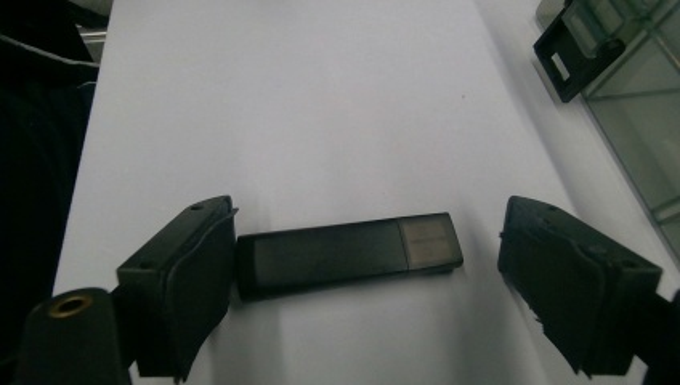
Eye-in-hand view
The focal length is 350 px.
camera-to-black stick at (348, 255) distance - 0.094 m
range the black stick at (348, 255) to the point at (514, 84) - 0.095 m
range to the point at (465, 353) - 0.091 m
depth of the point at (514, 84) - 0.132 m
